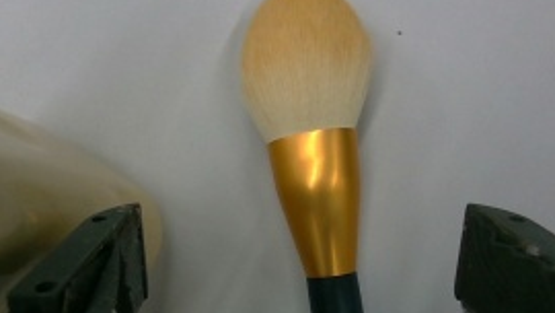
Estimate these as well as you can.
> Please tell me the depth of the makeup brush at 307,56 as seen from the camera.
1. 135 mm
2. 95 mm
1.
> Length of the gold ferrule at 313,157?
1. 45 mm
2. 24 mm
1.
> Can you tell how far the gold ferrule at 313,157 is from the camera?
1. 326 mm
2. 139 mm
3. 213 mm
2.
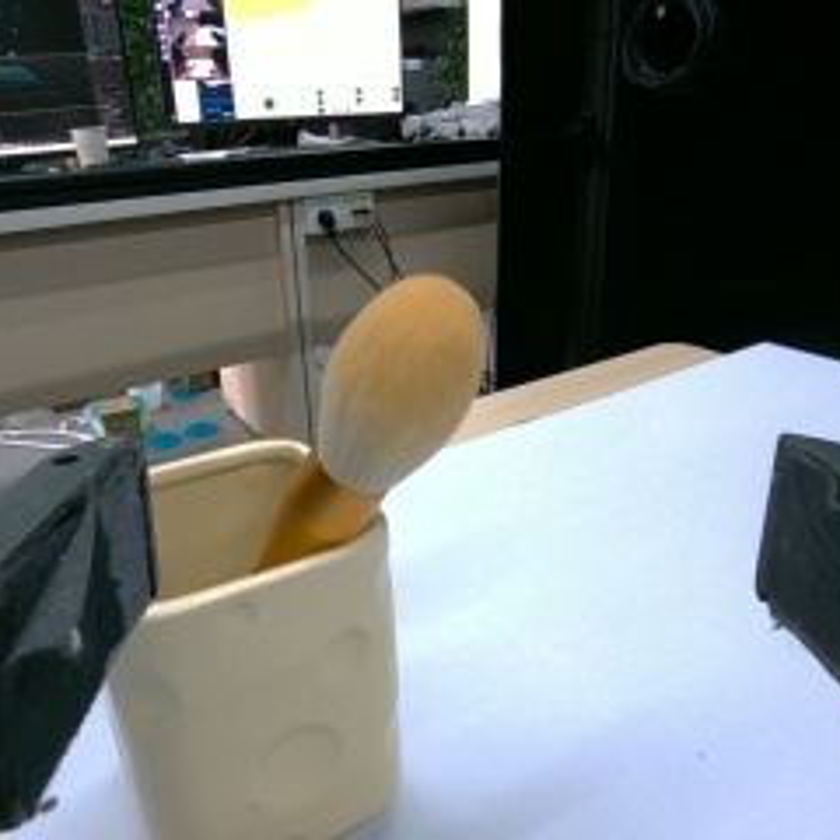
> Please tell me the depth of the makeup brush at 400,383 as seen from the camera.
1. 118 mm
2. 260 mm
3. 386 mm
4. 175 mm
4.
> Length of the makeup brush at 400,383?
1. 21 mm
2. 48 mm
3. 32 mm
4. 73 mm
4.
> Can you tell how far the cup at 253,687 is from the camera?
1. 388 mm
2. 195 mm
2.
